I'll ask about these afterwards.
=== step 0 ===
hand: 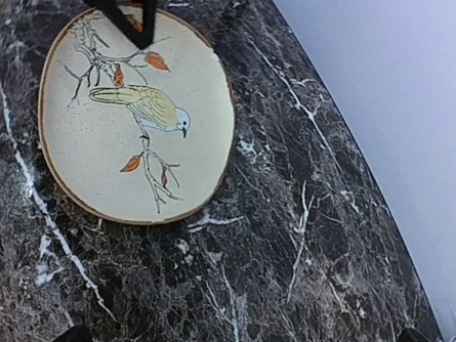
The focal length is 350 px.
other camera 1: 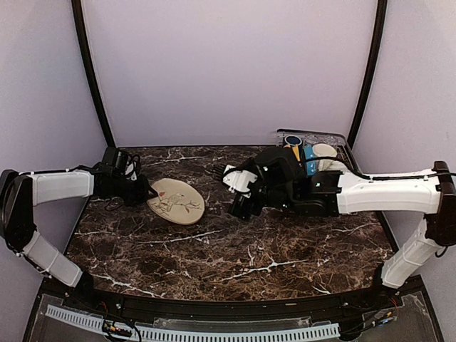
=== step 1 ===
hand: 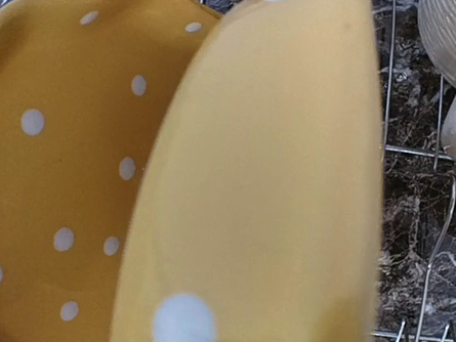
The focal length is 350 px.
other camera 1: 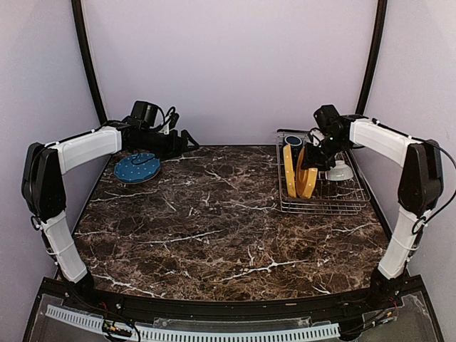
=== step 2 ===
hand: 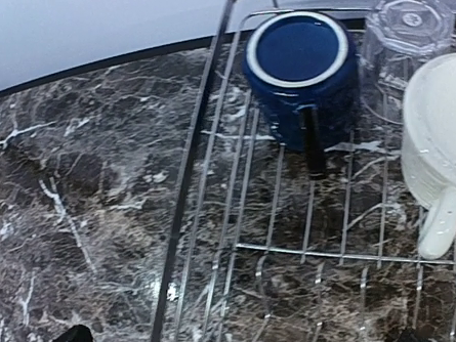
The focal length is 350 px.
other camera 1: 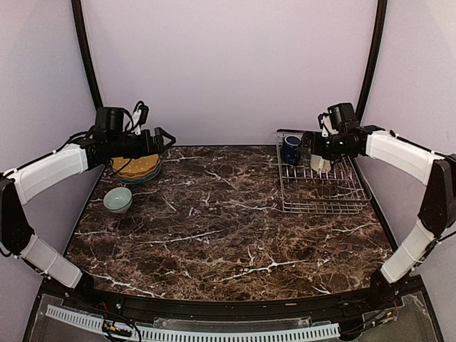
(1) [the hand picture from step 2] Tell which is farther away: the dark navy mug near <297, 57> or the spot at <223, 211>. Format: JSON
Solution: {"value": "spot at <223, 211>"}
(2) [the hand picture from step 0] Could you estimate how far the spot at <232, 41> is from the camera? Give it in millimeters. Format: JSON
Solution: {"value_mm": 533}
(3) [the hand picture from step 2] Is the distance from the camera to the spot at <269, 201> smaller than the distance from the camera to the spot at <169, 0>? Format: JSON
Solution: {"value": true}
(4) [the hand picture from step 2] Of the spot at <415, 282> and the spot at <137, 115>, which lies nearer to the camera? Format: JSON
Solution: {"value": "spot at <415, 282>"}
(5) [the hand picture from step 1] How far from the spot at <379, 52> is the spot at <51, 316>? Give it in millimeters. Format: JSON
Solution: {"value_mm": 221}
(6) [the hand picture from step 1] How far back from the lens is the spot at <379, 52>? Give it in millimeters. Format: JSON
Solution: {"value_mm": 200}
